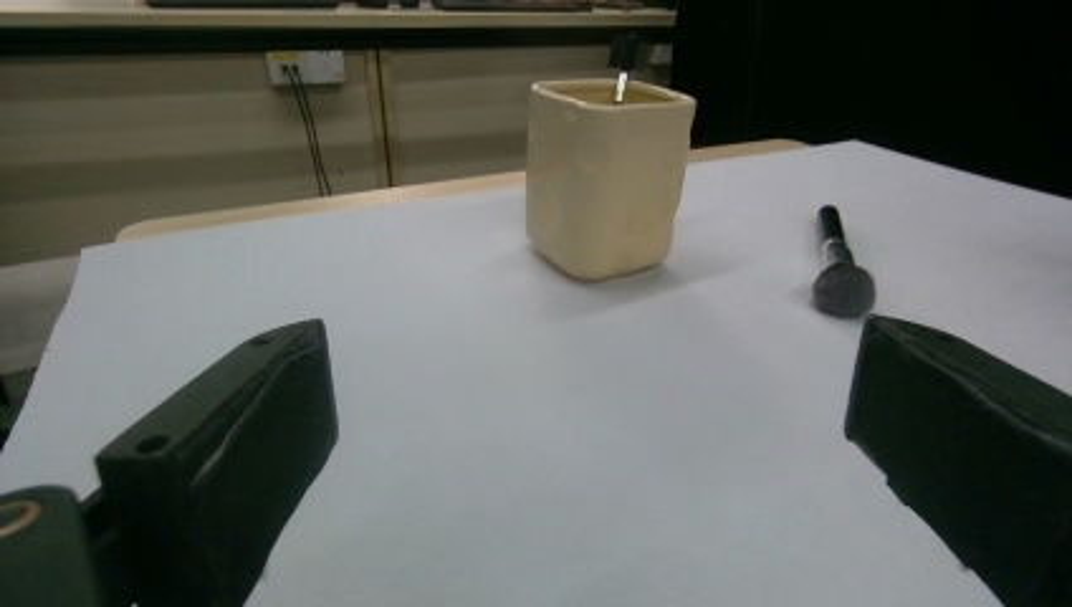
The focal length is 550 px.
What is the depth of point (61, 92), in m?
1.096
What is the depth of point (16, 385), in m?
1.005
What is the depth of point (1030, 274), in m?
0.386
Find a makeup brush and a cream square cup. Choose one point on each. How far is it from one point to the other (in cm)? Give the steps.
Makeup brush: at (838, 264), depth ≈ 33.2 cm
Cream square cup: at (610, 175), depth ≈ 30.7 cm
Difference in the image plane ≈ 15.0 cm
Depth difference = 33.2 − 30.7 = 2.5 cm
Total distance = √(difference in the image plane² + depth difference²) = √(15.0² + 2.5²) = 15.2 cm
